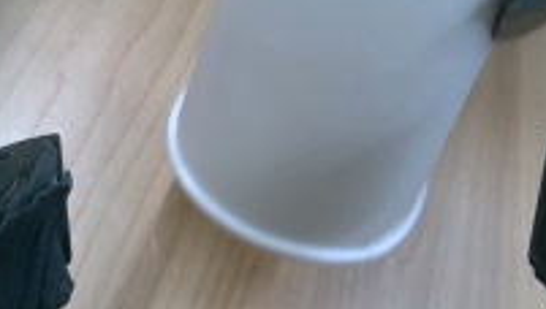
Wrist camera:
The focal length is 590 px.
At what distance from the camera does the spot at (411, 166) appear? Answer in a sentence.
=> The distance from the camera to the spot at (411, 166) is 14.1 cm.
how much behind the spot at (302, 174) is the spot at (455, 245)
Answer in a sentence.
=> The depth offset of the spot at (455, 245) relative to the spot at (302, 174) is 7.5 cm.
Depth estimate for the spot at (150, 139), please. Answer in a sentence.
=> The spot at (150, 139) appears at a camera distance of 19.2 cm.
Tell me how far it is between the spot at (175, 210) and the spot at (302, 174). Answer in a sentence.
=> The spot at (302, 174) lies at a distance from the spot at (175, 210) of about 5.9 cm.
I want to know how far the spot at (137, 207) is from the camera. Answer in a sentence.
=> The distance between the camera and the spot at (137, 207) comes out to 17.9 cm.
